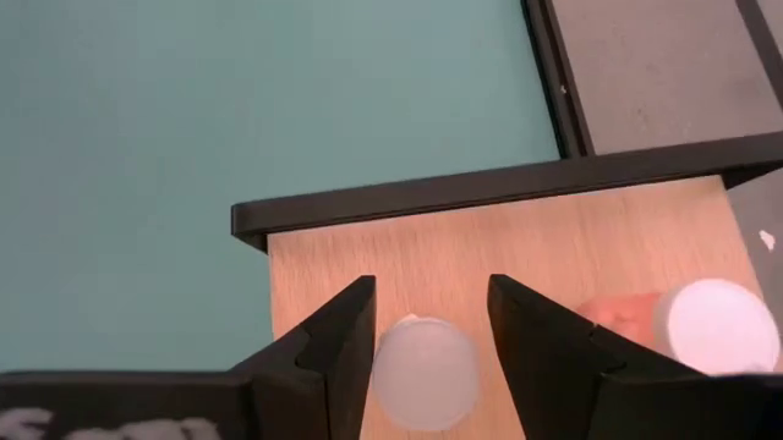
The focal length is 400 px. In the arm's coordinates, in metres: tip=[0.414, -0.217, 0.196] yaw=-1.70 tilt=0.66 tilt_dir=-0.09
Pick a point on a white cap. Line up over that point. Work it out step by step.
White cap: at (425, 367)
Spot straight below the gripper: (423, 305)
Error right in the picture ≈ -0.003 m
Error up in the picture ≈ -0.019 m
Picture right, in the arm's axes = (cos(yaw), sin(yaw)) = (cos(-1.70), sin(-1.70)) = (-0.129, -0.992)
Picture up, in the arm's axes = (-sin(yaw), cos(yaw)) = (0.992, -0.129)
Move = error right · picture right + error up · picture up = -0.003 · (-0.129, -0.992) + (-0.019) · (0.992, -0.129) = (-0.018, 0.005) m
Goal = tip + move = (0.414, -0.217) + (-0.018, 0.005) = (0.396, -0.212) m
Distance to move = √((-0.018)² + 0.005²) = 0.019 m
Lined up before moving (within 0.02 m)? 0.019 < 0.02, so yes
